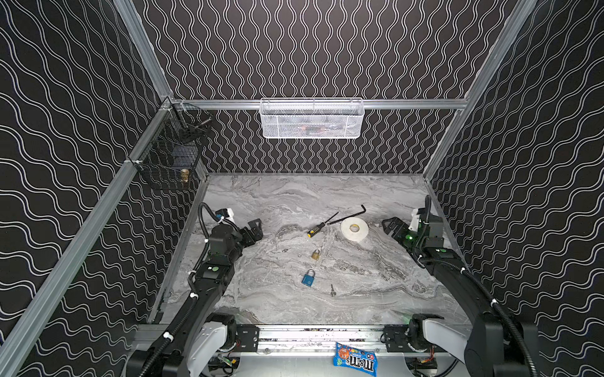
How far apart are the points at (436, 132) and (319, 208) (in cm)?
63.4
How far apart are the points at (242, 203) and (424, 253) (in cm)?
78.8
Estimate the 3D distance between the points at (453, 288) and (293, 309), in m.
0.51
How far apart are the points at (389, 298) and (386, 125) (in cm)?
71.8
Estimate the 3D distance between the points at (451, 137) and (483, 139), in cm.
18.1
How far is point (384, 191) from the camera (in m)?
1.16
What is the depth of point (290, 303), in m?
0.83
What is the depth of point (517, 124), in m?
0.73
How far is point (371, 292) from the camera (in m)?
0.85
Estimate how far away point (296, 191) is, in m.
1.15
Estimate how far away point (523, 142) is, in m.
0.70
